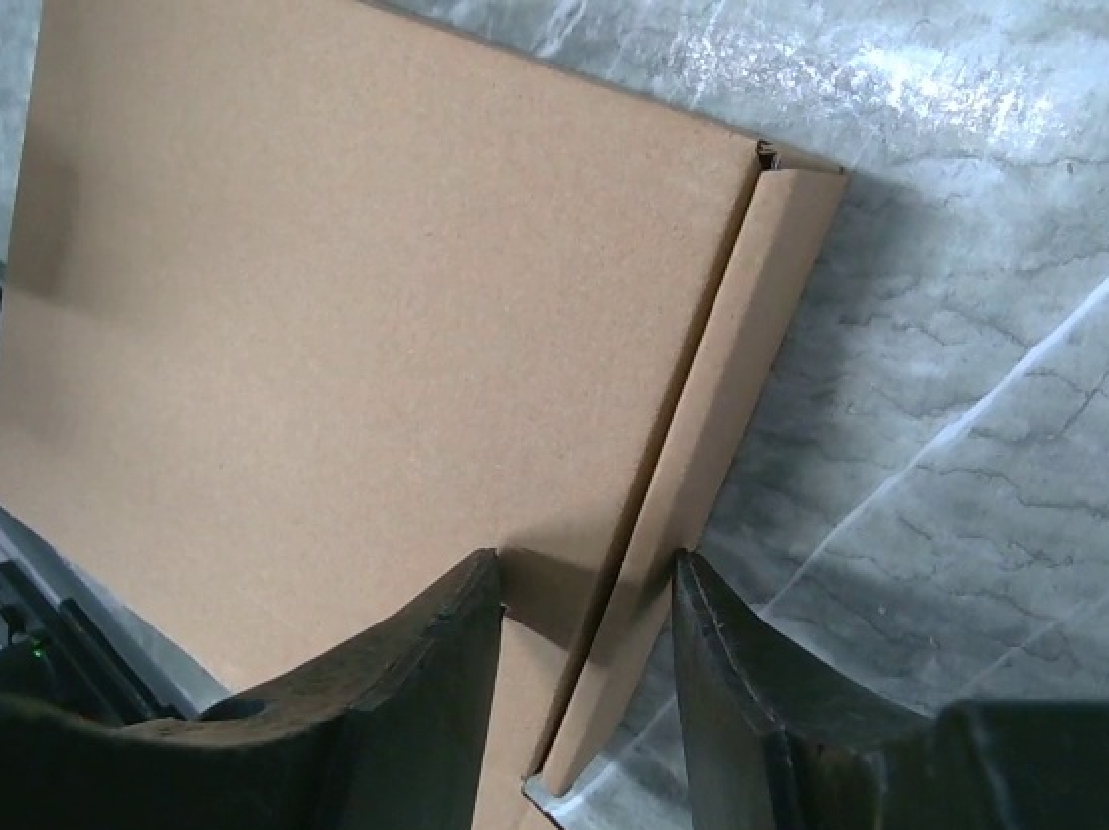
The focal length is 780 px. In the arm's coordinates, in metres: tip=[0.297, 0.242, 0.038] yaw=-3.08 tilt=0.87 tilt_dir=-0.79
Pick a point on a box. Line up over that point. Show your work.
Box: pixel (380, 296)
Where the gripper would land: (585, 568)
Offset right in the picture ≈ -0.038 m
Offset up in the picture ≈ 0.050 m
Picture right, in the arm's axes = (cos(yaw), sin(yaw)) = (cos(-3.08), sin(-3.08)) = (-0.998, -0.062)
Picture up, in the arm's axes = (-sin(yaw), cos(yaw)) = (0.062, -0.998)
Move = offset right * picture right + offset up * picture up = -0.038 * (-0.998, -0.062) + 0.050 * (0.062, -0.998) = (0.041, -0.048) m
Target = tip + move = (0.297, 0.242) + (0.041, -0.048) = (0.338, 0.194) m
Distance to move = sqrt(0.041^2 + (-0.048)^2) = 0.063 m
Lined up to begin with (within 0.02 m)? 0.063 >= 0.02, so no
